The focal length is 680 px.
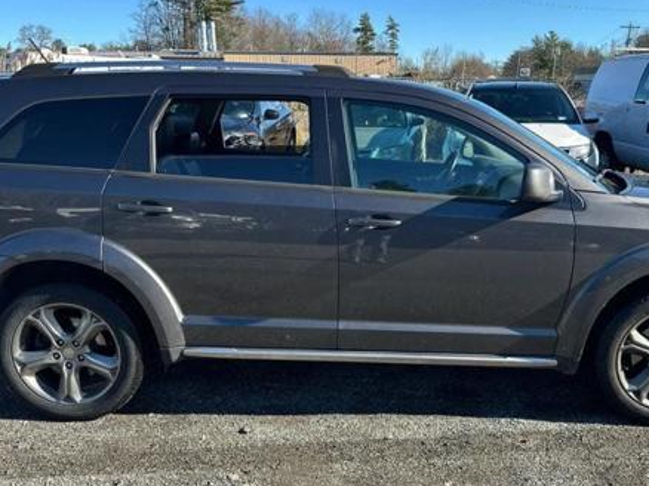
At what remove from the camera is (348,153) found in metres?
3.57

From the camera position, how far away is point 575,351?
11.6 feet

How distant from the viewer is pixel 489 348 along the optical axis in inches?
141

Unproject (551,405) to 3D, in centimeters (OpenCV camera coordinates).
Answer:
(134, 96, 391)

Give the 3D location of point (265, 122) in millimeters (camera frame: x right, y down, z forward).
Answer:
(-320, -666, 3787)

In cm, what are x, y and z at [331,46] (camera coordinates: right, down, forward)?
(74, -2051, 7134)

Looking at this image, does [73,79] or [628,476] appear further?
[73,79]

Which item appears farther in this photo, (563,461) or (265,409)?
(265,409)

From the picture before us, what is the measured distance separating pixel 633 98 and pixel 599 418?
310 inches

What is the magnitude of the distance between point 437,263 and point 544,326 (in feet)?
2.23

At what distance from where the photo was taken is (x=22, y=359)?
3.79 meters

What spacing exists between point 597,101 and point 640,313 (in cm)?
914

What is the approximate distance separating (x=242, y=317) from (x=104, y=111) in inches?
51.8

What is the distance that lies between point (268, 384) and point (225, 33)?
216 ft

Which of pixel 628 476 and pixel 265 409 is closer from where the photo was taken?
pixel 628 476

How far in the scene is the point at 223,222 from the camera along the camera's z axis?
353cm

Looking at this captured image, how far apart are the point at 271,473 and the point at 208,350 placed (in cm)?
79

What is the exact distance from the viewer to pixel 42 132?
3719 millimetres

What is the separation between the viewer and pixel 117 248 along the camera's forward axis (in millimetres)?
3593

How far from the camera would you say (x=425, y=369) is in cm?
441

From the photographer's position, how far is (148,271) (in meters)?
3.61
